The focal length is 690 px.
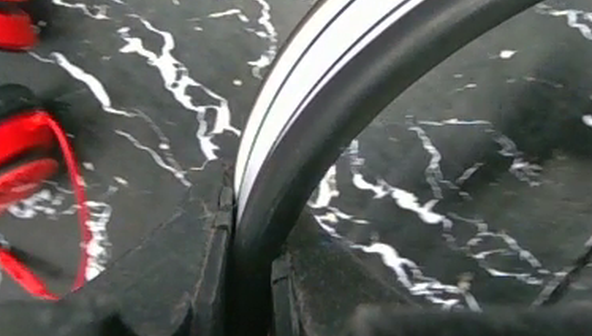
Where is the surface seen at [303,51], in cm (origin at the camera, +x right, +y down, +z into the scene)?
(0.1, -1.8, 10.4)

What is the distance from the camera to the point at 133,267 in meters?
0.087

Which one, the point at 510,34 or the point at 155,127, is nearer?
the point at 510,34

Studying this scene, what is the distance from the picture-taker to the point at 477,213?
0.391 m

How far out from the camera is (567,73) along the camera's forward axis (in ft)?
1.203

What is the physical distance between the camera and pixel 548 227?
38.5cm

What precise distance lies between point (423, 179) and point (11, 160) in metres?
0.230

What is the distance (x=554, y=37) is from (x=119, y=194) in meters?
0.271

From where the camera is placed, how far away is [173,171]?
1.381 feet

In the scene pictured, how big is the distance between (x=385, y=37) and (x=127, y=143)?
1.153 ft

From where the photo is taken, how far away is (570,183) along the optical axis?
1.240 feet

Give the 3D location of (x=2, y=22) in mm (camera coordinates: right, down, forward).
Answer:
(-161, -79, 362)

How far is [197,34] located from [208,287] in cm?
33.7

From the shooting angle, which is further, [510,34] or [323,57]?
[510,34]

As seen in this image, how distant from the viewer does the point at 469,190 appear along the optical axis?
38.9 cm

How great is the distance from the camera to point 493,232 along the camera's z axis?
391 mm

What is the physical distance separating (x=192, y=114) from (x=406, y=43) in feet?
1.082

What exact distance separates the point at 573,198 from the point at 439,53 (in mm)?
317

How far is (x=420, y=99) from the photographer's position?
384 mm

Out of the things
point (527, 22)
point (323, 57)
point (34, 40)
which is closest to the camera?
point (323, 57)

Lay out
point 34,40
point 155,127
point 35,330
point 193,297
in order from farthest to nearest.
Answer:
point 155,127, point 34,40, point 193,297, point 35,330

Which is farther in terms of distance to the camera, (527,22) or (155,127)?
(155,127)

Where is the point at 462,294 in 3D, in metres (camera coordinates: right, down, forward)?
(0.094, 0.070, 0.401)
